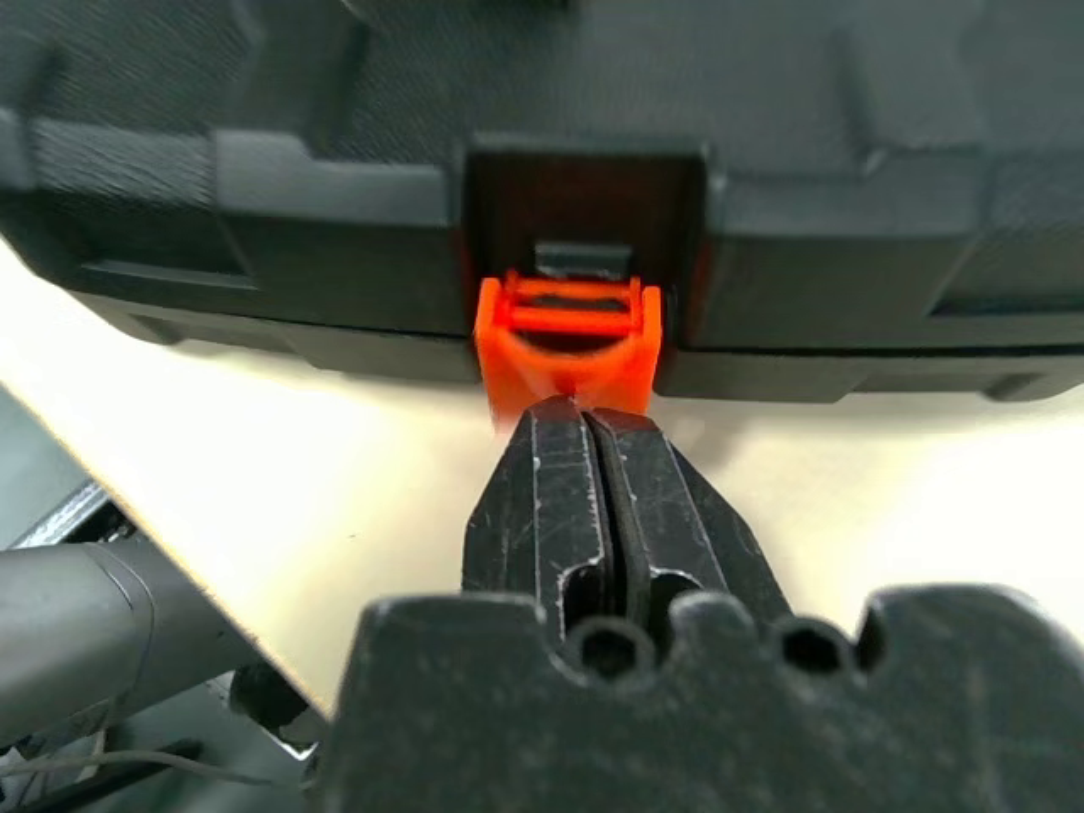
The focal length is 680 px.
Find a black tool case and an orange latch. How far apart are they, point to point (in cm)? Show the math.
Black tool case: pixel (844, 182), depth: about 7.9 cm
Orange latch: pixel (551, 337), depth: about 9.2 cm
Gap in the image plane: about 3.8 cm
Depth gap = 9.2 - 7.9 = 1.3 cm
Total distance = sqrt(gap in the image plane^2 + depth gap^2) = sqrt(3.8^2 + 1.3^2) = 4.0 cm
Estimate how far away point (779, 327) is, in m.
0.097
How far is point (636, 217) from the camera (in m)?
0.090
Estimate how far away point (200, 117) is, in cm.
8.7
